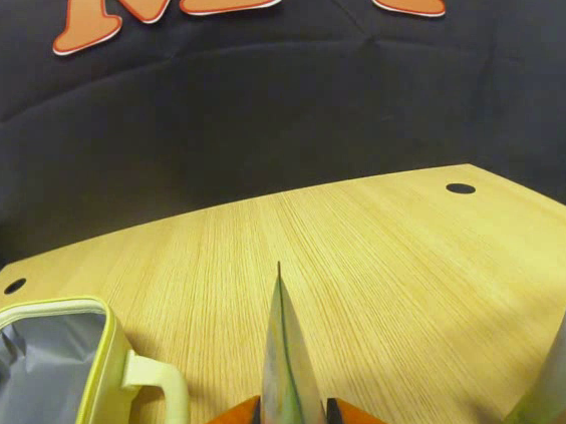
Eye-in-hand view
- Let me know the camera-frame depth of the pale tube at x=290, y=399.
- 9.4 cm.
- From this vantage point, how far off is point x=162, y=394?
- 20.9 cm.
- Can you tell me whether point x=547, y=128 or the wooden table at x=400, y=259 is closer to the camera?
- The wooden table at x=400, y=259.
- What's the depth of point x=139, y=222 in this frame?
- 57.8 cm.
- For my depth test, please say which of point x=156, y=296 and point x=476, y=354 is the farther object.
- Point x=156, y=296.
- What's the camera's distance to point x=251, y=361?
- 24.0 cm.
